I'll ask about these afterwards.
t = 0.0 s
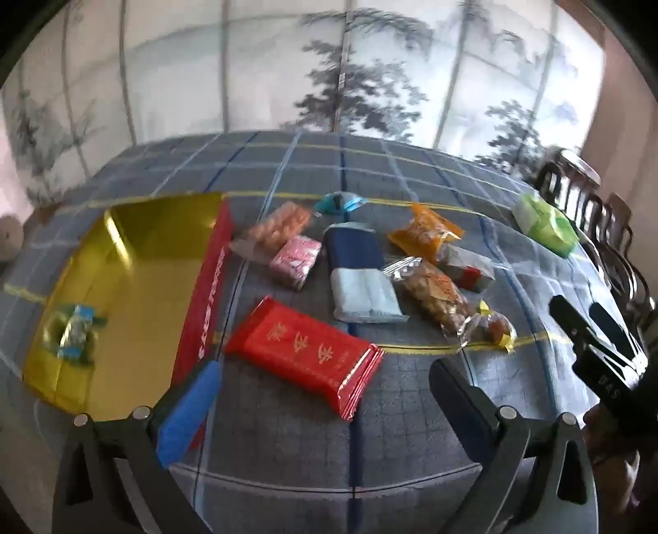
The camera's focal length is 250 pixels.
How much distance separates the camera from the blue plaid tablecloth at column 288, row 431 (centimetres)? 14.5 centimetres or so.
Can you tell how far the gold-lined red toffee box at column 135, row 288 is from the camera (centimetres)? It's 20.8 centimetres away.
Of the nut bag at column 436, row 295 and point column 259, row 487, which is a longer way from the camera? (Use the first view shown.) The nut bag at column 436, row 295 is further.
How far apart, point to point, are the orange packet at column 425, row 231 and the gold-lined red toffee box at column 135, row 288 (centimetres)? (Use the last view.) Looks like 31.1 centimetres.
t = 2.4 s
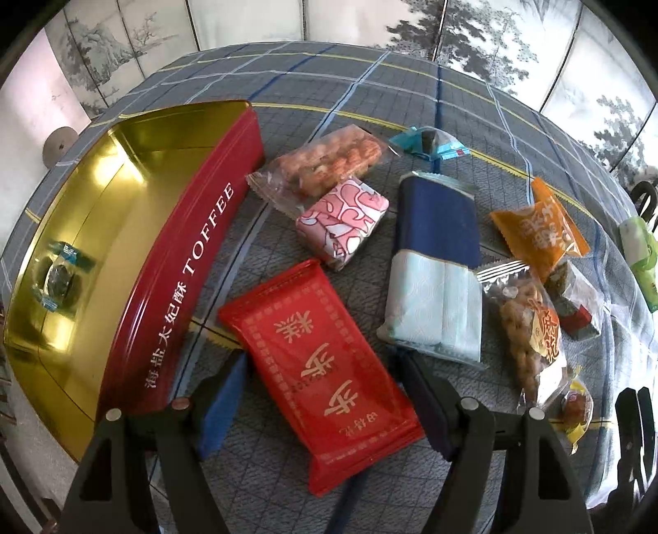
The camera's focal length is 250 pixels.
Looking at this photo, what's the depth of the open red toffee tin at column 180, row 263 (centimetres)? The depth is 10.7 centimetres.
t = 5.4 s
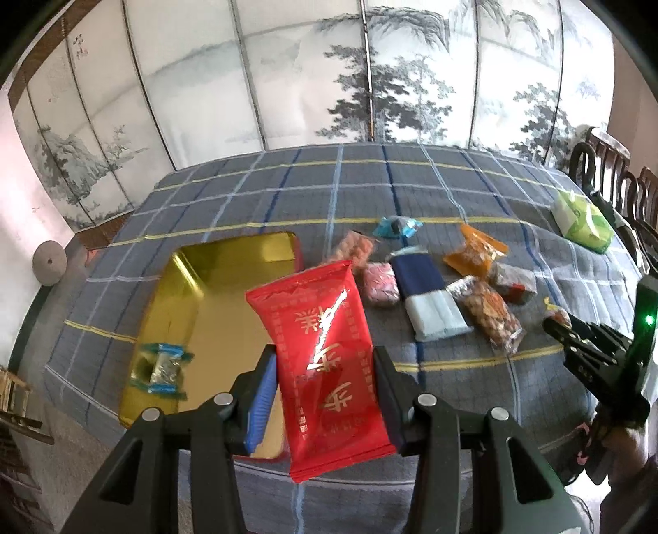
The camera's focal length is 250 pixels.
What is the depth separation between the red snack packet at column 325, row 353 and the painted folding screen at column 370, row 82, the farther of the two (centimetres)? Roughly 63.5 centimetres.
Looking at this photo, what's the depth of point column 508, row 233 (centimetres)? About 30.7 centimetres.
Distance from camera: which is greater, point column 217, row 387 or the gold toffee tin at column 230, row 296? Looks like the gold toffee tin at column 230, row 296.
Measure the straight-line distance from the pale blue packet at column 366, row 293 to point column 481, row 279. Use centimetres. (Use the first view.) I'd say 13.0 centimetres.
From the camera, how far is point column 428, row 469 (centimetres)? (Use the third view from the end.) I'd say 12.9 centimetres.
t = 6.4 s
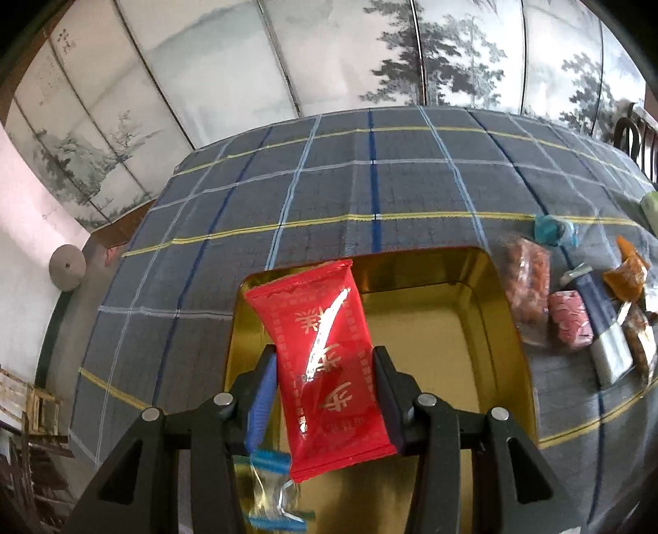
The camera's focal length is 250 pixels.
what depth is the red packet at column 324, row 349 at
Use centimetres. Maybe 10.8 centimetres.
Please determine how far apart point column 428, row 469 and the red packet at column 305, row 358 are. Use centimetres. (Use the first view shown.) 12.2 centimetres or so.
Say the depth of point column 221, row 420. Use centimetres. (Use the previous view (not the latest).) 6.4 centimetres or so.
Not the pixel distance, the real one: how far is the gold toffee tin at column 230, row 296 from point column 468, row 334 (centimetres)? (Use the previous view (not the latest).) Just about 27.8 centimetres.
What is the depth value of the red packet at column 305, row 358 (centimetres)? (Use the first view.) Looks like 16.4 centimetres.
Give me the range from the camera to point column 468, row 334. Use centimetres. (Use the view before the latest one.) Estimated at 23.0 centimetres.
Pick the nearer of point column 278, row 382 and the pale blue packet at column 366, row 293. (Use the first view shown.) Pretty sure it's point column 278, row 382.
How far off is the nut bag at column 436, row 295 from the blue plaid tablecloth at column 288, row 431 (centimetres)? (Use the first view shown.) It comes to 16.3 centimetres.
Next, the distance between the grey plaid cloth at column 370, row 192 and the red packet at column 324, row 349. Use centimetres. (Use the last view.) Somewhere around 21.4 centimetres.
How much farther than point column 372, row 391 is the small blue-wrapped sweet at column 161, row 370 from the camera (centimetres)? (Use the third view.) 11.9 centimetres farther.
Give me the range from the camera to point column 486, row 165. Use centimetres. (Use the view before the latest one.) Its depth is about 47.2 centimetres.
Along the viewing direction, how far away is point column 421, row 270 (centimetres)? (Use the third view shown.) It's roughly 27.2 centimetres from the lens.
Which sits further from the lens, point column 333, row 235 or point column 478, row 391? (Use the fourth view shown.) Point column 333, row 235 is the more distant one.
